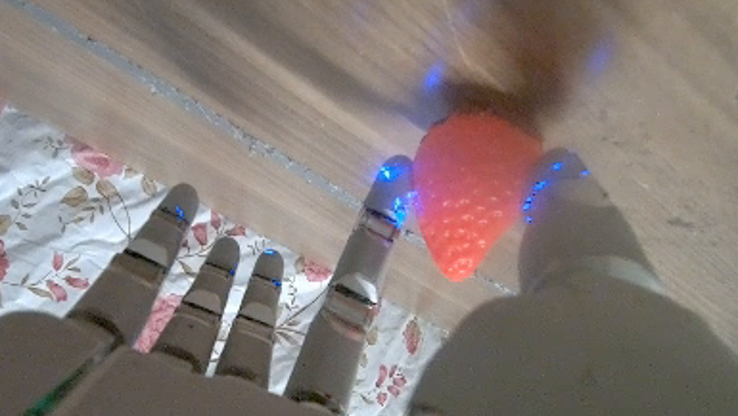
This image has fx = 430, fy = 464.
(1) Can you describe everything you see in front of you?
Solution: My grey, jointed robotic hand reaches in from the bottom of the view, with a red strawberry between the thumb and a finger. Behind it is a wooden surface with a pale line running diagonally across it, and white fabric with a pink floral pattern shows at the lower left. Small bright blue spots appear around the fingertips.
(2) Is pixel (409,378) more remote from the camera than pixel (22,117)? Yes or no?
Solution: yes
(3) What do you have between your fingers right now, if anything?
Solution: A red strawberry
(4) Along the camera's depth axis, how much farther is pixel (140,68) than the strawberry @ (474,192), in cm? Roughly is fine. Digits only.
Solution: 8
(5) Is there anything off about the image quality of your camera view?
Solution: The picture is somewhat soft and grainy, with bright blue specks around the fingertips and a blurry dark patch near the top.
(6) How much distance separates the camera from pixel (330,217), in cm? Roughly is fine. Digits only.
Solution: 34
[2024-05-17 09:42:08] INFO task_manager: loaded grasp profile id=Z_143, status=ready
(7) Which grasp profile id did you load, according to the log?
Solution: The loaded grasp profile id is Z_143.
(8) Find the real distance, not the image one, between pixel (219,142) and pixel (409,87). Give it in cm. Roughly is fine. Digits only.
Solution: 15
